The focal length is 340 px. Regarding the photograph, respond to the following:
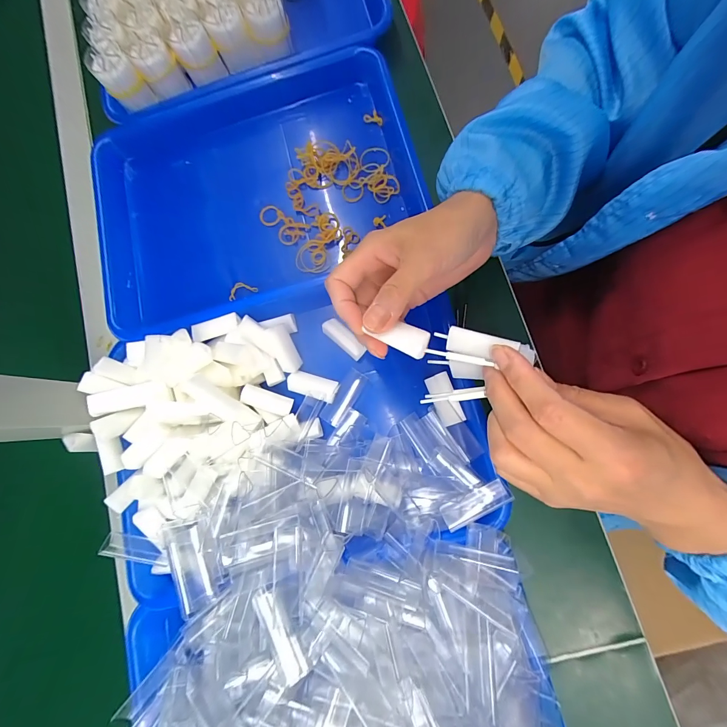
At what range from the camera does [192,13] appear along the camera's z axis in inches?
13.35

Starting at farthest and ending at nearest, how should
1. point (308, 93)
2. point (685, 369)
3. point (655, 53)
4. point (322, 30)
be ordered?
point (322, 30) → point (308, 93) → point (655, 53) → point (685, 369)

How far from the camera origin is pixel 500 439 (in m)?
0.208

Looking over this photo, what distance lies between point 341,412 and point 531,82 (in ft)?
0.963

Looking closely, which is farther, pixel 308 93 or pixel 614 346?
pixel 308 93

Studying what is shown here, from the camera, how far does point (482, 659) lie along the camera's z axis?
0.238 metres

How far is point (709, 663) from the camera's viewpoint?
1.528ft

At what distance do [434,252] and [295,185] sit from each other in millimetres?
210

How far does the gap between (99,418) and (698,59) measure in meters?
0.476

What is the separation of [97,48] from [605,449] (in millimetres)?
557

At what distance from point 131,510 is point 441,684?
0.915ft

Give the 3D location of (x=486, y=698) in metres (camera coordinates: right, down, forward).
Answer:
(0.080, 0.218, 0.223)

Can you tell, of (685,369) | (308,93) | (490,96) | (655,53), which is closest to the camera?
(685,369)

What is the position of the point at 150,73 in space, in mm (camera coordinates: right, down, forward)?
(-217, -296, 349)

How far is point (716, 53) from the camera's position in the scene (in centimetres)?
17.7

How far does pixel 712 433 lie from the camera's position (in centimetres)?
20.1

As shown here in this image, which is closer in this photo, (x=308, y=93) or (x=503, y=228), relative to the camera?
(x=503, y=228)

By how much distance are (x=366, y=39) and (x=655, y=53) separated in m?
0.268

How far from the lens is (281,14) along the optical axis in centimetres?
33.9

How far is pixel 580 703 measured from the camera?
10.94 inches

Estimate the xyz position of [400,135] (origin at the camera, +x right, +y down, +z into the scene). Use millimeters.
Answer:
(39, -237, 357)

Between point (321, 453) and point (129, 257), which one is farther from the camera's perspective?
point (129, 257)

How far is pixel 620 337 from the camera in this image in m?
0.250
